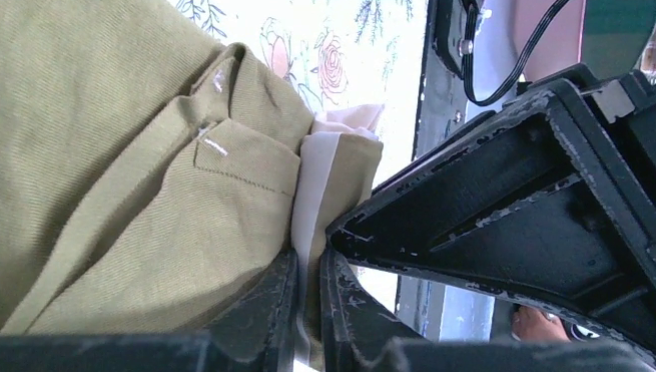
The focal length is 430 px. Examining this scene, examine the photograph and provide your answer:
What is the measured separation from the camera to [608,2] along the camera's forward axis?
52.2cm

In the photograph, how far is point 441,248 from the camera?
138mm

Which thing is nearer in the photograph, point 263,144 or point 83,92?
point 83,92

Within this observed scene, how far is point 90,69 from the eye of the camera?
87mm

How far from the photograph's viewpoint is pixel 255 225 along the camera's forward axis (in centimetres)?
13.1

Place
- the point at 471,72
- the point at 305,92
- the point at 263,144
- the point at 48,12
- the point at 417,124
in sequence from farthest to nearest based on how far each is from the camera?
1. the point at 471,72
2. the point at 417,124
3. the point at 305,92
4. the point at 263,144
5. the point at 48,12

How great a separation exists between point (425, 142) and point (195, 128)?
8.37 inches

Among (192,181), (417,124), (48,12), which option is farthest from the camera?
(417,124)

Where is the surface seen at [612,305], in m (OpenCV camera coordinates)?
(0.082, 0.034, 0.123)

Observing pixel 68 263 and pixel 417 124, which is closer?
pixel 68 263

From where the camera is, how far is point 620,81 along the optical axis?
10.9 centimetres

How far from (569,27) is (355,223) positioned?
1.853ft

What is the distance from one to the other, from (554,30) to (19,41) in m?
0.64

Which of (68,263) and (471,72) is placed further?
(471,72)

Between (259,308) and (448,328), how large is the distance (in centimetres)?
36.1

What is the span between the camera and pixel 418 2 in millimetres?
263

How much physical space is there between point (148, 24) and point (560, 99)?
103 mm

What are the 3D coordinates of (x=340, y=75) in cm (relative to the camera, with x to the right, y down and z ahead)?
(0.5, -4.6, 18.3)

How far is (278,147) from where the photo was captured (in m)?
0.14

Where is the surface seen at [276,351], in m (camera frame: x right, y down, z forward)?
(-0.008, 0.026, 0.066)

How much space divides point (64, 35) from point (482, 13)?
384 mm

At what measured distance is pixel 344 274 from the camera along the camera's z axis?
11.4 centimetres

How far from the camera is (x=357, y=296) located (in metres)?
0.10
